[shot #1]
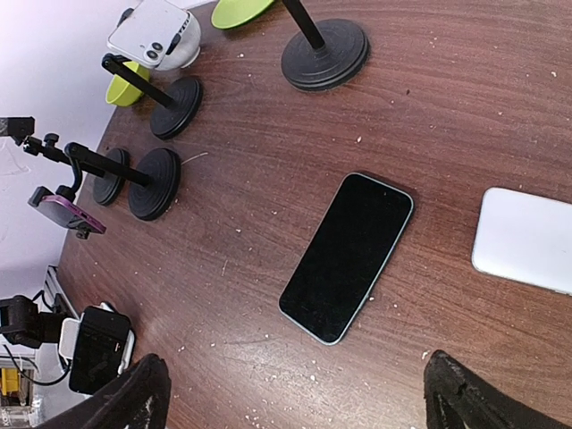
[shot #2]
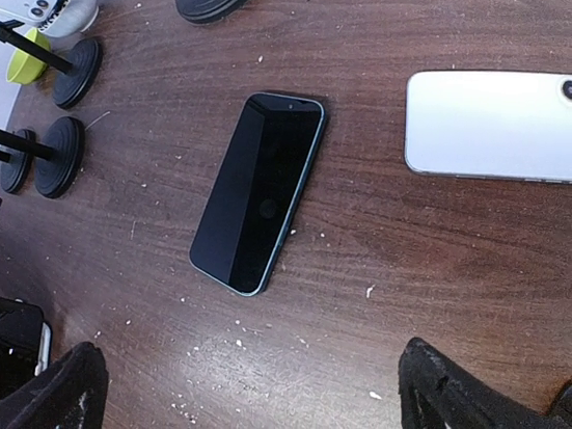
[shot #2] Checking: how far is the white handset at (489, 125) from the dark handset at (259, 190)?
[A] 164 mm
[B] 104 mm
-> A
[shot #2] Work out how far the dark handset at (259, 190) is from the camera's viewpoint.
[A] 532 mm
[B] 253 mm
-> B
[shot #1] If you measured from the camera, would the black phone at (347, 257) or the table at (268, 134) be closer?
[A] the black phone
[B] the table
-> A
